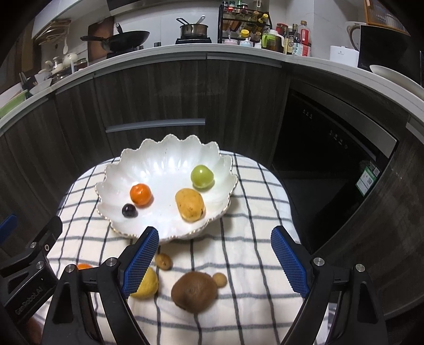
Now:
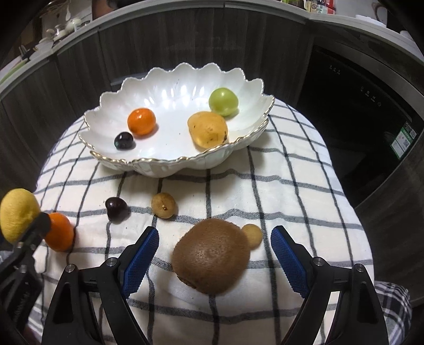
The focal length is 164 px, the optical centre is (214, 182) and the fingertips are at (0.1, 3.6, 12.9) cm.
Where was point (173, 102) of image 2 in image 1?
[163, 172]
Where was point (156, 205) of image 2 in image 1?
[158, 262]
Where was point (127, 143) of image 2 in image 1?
[132, 213]
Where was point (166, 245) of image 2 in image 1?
[167, 285]
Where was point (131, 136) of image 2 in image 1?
[134, 207]
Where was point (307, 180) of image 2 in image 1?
[265, 237]
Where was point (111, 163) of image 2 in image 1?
[123, 235]
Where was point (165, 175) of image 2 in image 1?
[162, 243]
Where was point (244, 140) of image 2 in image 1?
[215, 217]
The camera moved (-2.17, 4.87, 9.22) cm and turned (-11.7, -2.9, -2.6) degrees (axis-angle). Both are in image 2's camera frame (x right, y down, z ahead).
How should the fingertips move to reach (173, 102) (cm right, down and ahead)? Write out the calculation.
Match in image 1: (163, 172)
Lens distortion: too large to triangulate
Depth ~ 29.4 cm
Right of the camera ~ -8.4 cm
Down from the camera ~ -16.0 cm
Offset = (right, down, depth) - fingertips = (-8.4, -16.0, 29.4) - (0.1, 3.6, 12.9) = (-8.5, -19.6, 16.5) cm
Between the fingers? no
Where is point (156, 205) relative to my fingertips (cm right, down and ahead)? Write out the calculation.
Match in image 1: (158, 262)
Lens distortion: too large to triangulate
Depth ~ 15.3 cm
Right of the camera ~ -5.8 cm
Down from the camera ~ 2.3 cm
Offset = (right, down, depth) - fingertips = (-5.8, 2.3, 15.3) - (0.1, 3.6, 12.9) = (-5.9, -1.3, 2.4) cm
Between the fingers? no
